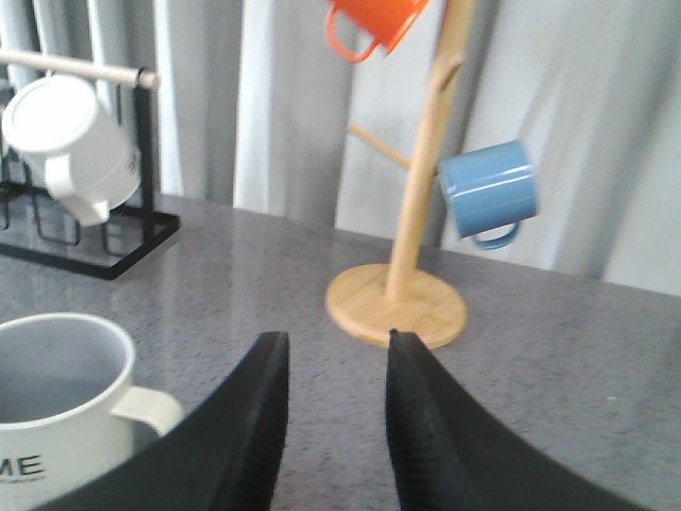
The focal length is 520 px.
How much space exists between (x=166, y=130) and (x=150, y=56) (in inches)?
3.52

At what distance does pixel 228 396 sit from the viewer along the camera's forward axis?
92 mm

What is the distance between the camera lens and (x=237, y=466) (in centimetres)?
7.0

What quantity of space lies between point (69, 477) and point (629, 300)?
0.545 meters

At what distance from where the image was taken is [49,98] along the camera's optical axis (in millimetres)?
435

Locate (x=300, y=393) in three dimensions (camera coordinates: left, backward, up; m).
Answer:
(0.027, -0.387, -0.111)

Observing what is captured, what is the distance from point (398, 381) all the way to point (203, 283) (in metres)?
0.425

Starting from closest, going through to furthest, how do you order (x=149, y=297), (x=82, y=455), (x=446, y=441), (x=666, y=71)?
(x=446, y=441) < (x=82, y=455) < (x=149, y=297) < (x=666, y=71)

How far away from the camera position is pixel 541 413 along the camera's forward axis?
1.301ft

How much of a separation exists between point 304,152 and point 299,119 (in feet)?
0.139

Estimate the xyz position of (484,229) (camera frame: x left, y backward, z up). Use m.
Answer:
(-0.123, -0.436, 0.011)

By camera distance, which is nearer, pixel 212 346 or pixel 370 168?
pixel 212 346

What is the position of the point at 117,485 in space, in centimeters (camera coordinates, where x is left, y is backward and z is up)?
(2.8, -6.7, -3.1)

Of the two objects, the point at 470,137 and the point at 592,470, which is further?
the point at 470,137

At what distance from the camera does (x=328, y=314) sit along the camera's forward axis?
1.577ft

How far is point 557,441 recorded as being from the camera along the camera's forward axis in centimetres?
37.4

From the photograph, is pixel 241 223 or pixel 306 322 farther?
pixel 241 223

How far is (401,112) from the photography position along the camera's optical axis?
21.97 inches

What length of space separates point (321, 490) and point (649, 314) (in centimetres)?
40.7

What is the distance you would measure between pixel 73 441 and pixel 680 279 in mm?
600

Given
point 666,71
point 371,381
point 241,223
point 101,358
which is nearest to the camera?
point 101,358

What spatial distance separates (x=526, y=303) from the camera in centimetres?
53.9

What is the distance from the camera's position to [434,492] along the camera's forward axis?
6.2 centimetres
